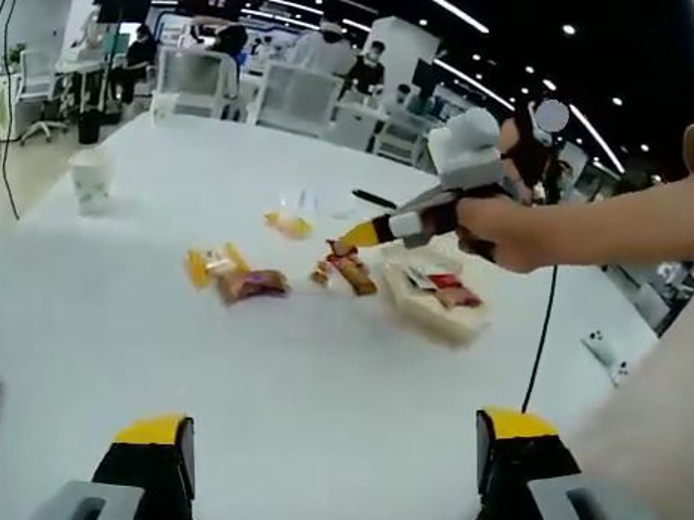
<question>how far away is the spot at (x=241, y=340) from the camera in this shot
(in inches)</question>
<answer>around 12 inches</answer>
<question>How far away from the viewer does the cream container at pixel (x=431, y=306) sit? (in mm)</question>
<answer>around 460 millimeters</answer>
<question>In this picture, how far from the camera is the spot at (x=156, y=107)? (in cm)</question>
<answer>around 73 centimeters</answer>
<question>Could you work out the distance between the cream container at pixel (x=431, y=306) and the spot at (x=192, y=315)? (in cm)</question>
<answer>around 33 centimeters</answer>
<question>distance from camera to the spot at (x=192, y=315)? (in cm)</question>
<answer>around 30 centimeters</answer>
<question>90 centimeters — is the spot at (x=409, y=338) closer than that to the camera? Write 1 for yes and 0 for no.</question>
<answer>1</answer>
